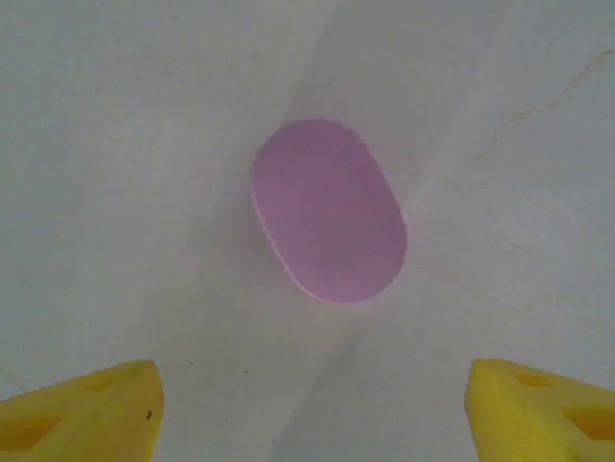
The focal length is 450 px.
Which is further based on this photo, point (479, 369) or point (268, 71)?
point (268, 71)

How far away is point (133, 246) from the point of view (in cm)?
15.1

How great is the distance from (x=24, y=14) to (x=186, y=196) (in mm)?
81

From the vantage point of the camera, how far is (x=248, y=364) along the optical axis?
0.514 ft

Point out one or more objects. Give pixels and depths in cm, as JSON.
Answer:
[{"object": "shut pink charging case", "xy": [330, 211], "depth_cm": 13.5}]

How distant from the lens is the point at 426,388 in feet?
0.55

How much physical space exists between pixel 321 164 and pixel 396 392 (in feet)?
0.29

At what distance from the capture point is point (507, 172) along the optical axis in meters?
0.17

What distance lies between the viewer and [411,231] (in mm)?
166

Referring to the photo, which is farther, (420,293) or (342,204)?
(420,293)

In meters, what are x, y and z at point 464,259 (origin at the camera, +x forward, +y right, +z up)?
(0.169, 0.060, -0.011)

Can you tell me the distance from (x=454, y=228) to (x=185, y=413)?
0.12m

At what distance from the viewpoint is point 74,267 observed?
0.15 meters

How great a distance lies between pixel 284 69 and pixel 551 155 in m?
0.11

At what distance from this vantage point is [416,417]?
0.17 meters

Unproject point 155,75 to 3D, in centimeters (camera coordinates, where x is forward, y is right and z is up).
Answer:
(15.2, -5.3, 5.4)

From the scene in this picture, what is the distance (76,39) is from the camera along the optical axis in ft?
0.48

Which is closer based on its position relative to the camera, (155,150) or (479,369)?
(479,369)
